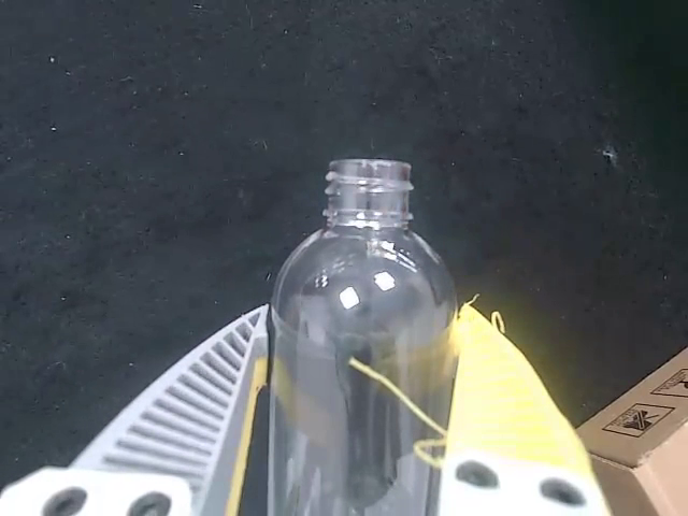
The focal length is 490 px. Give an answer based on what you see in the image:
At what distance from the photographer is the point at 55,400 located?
215 mm

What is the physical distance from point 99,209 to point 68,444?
10.6cm

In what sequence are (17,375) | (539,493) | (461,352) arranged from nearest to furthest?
(539,493), (461,352), (17,375)

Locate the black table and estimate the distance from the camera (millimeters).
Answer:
[162,129], 247 millimeters

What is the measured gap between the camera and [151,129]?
0.246 meters

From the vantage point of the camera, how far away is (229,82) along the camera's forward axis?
255mm

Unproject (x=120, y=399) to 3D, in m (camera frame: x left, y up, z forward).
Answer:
(0.093, -0.065, 0.217)

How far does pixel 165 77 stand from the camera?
0.252 m

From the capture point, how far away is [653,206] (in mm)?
261

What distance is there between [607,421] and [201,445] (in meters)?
0.220

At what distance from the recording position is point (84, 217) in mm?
233

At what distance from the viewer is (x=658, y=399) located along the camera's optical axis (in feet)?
0.759

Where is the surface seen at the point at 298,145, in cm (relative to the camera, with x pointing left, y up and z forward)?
(1.7, 5.4, 25.1)

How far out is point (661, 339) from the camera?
0.807 ft

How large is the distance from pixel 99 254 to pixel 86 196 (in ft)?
0.097

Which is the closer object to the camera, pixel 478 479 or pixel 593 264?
pixel 478 479

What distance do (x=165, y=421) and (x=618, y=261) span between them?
242 mm

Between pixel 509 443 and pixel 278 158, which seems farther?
pixel 278 158
